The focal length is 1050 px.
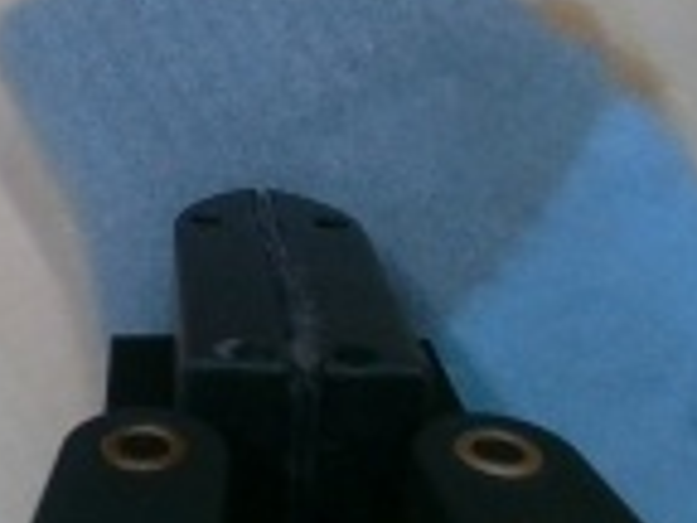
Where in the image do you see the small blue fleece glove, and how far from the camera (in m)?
(384, 104), 0.117 m

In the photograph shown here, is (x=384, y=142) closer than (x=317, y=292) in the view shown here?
No

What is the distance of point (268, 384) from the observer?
0.254 feet

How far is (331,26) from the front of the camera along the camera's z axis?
121 mm

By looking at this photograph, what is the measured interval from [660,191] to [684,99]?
0.096 ft

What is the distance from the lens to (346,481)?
0.080 m

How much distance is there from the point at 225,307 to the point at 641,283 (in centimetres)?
4.2

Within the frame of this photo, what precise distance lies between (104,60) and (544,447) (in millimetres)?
66

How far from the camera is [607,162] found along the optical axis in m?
0.112

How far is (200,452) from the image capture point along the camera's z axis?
0.071m

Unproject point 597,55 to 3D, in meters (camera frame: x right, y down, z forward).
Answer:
(0.029, -0.025, 0.134)

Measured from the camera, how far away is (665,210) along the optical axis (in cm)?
10.8

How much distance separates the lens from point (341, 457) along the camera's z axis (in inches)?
3.13

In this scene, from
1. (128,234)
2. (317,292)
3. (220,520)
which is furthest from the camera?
(128,234)

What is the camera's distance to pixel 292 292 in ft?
0.288

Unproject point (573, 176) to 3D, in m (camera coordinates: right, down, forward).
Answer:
(0.022, -0.009, 0.113)

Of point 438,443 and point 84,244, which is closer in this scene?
point 438,443

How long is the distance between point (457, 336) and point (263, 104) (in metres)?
0.033
